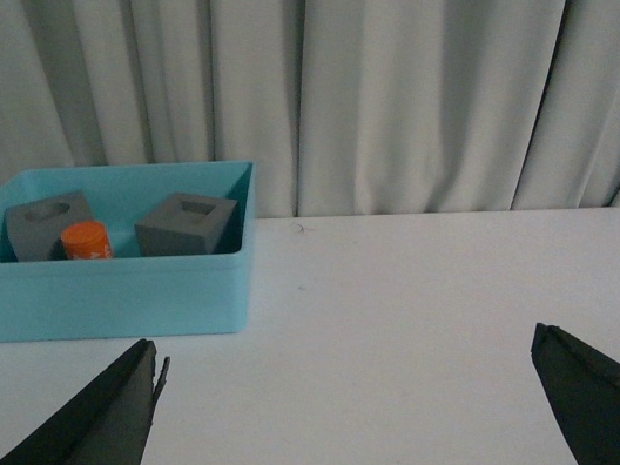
(1) Can you tell if the orange cylinder at pixel (86, 240) is closer to the camera than the surface at (27, 177)?
(A) No (B) Yes
Solution: (B) Yes
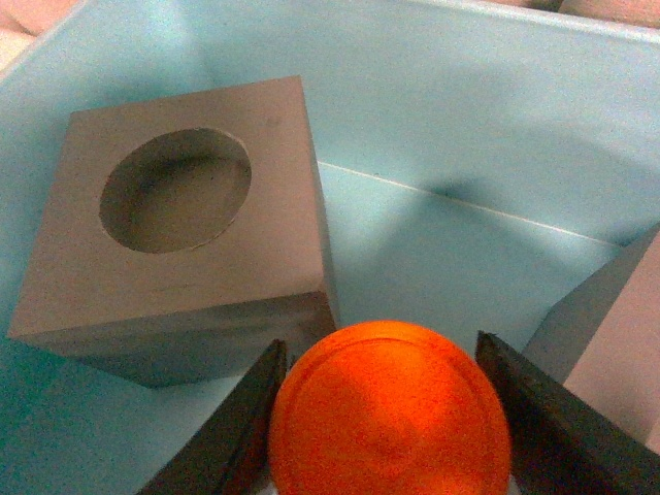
(2) Can you tell if the surface at (503, 139) is closer to the camera than the orange cylinder at pixel (390, 413)?
(A) Yes (B) No
Solution: (B) No
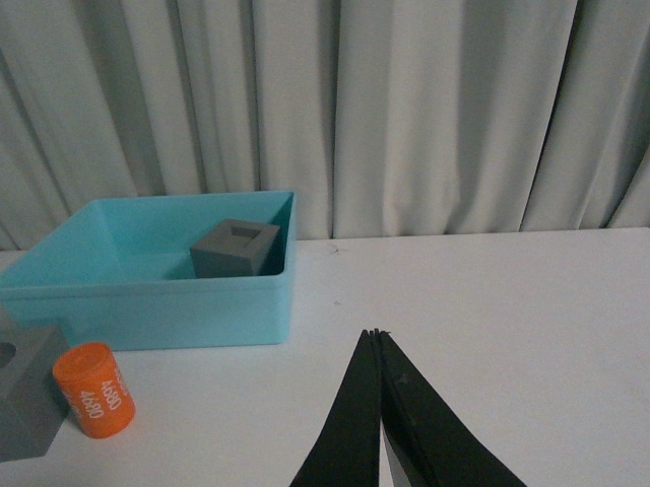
(3) Can you tell if the surface at (353, 328) is closer to the camera than the surface at (62, 375)?
(A) No (B) Yes
Solution: (A) No
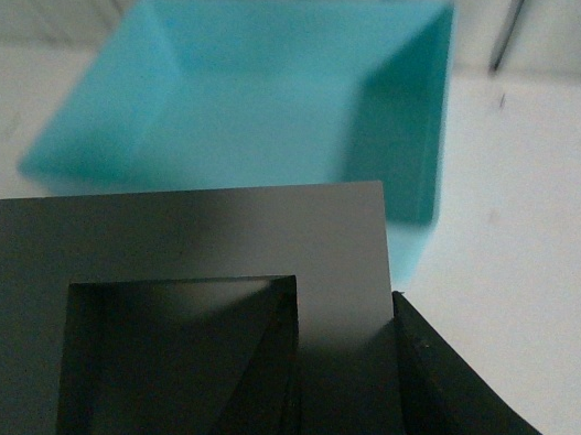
(4) Can you tell if the surface at (493, 183) is closer to the camera than the blue box at pixel (266, 100)?
(A) No (B) Yes
Solution: (B) Yes
